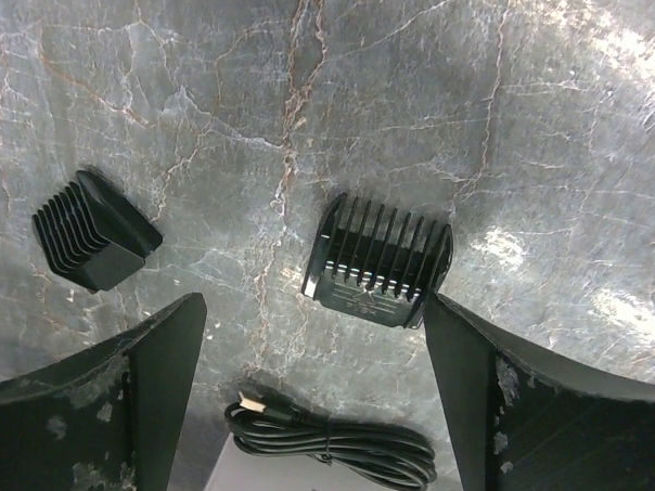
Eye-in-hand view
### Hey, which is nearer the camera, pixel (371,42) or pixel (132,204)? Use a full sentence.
The nearer to the camera, of pixel (371,42) and pixel (132,204), is pixel (371,42).

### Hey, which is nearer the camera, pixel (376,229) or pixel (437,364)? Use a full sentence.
The nearer to the camera, of pixel (376,229) and pixel (437,364), is pixel (437,364).

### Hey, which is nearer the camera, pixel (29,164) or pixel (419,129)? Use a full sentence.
The nearer to the camera, of pixel (29,164) and pixel (419,129), is pixel (419,129).

